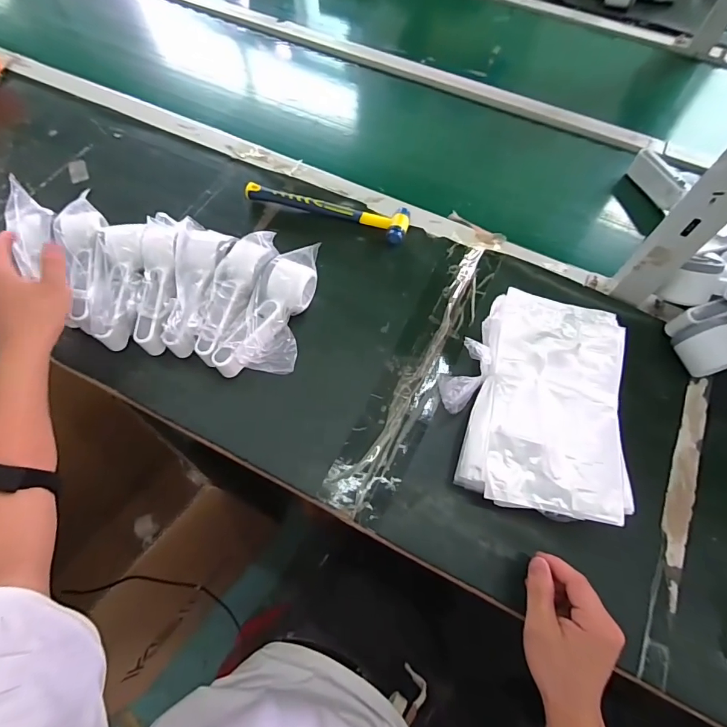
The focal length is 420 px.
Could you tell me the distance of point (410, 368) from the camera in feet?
1.698

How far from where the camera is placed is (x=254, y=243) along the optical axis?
506mm

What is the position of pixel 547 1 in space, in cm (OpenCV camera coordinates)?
(40.9, -80.4, 92.6)

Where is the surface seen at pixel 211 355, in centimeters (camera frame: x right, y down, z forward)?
(-17.5, -0.9, 48.1)

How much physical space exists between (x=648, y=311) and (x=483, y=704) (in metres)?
0.585

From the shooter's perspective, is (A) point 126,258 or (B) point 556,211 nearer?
(A) point 126,258

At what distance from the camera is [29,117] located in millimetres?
716

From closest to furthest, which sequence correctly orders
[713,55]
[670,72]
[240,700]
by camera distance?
[240,700]
[713,55]
[670,72]

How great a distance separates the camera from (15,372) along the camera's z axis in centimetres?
38.9

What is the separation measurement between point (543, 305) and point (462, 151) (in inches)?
15.58

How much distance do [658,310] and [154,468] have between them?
114.2 centimetres

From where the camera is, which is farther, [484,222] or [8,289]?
[484,222]

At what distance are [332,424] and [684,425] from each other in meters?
0.424

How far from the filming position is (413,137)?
2.589 feet

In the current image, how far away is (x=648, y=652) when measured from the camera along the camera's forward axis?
0.398 meters

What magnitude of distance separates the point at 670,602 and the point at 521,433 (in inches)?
8.84

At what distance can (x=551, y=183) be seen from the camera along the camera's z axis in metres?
0.632

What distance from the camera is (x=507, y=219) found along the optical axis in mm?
633

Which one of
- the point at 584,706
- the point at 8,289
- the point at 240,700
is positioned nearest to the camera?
the point at 584,706

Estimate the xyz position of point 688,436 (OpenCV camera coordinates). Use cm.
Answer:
(38.7, 8.7, 49.6)

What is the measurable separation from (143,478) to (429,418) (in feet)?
2.976

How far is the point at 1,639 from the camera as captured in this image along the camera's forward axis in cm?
26.2

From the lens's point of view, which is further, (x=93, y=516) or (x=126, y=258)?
(x=93, y=516)
